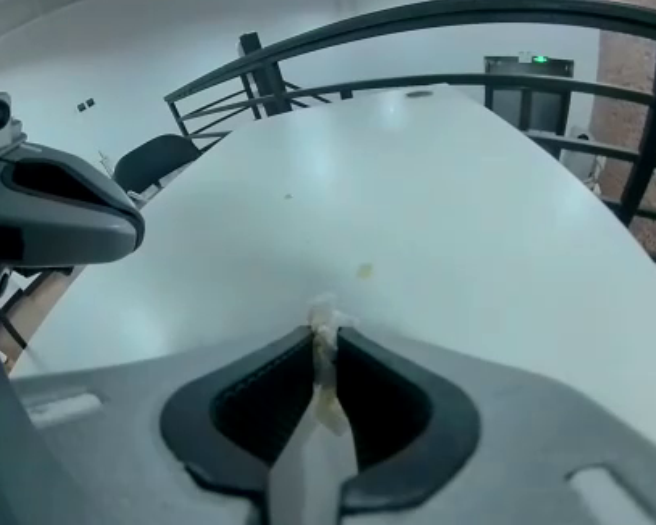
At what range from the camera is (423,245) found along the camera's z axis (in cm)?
17.3

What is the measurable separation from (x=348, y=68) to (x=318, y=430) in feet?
20.699

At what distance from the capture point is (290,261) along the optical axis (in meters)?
0.197

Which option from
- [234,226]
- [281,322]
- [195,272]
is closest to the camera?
[281,322]

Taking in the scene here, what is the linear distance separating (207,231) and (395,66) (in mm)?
5947

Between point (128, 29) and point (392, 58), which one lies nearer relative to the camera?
point (128, 29)

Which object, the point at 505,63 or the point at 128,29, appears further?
the point at 505,63

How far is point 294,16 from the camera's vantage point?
2.952 m

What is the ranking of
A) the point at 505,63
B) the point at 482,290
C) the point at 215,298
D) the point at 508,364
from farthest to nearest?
1. the point at 505,63
2. the point at 215,298
3. the point at 482,290
4. the point at 508,364

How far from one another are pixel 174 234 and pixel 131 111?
322.4 cm

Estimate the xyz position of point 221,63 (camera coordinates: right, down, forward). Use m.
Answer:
(-1.557, -2.733, 2.539)

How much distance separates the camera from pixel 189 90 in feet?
4.205

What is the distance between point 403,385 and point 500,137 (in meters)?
0.325

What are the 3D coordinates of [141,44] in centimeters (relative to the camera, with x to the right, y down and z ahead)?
(-228.7, -242.7, 170.2)

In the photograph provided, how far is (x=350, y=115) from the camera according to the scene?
444 mm

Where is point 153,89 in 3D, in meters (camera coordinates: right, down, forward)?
(-2.177, -1.987, 2.095)

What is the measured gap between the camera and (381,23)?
509mm

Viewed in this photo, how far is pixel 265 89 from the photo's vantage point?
2.186 metres

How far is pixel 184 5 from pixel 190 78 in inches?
41.18

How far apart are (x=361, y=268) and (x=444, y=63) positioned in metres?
5.922

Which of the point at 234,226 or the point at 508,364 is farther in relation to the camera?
the point at 234,226

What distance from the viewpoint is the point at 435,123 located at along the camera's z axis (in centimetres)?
31.7

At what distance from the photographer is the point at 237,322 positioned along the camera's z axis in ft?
0.549
